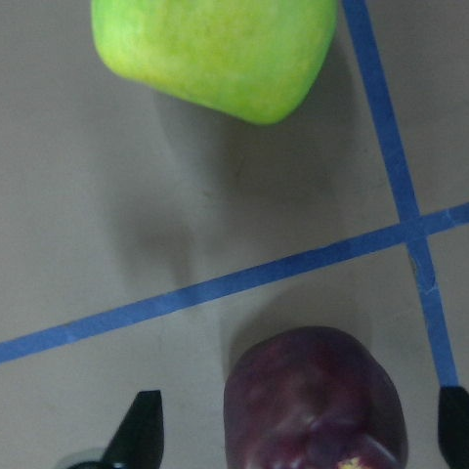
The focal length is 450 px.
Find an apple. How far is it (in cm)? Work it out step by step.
Position in the image: (245, 59)
Endpoints: (104, 62), (322, 62)
Span in the image = 322 - 104 = 218 px
Real span ≈ 6.9 cm
Distance from the camera = focal length * real span / span in the image = 450 * 6.9 / 218 = 14.2 cm
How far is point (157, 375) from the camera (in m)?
0.22
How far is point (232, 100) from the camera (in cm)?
14.2
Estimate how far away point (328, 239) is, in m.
0.21
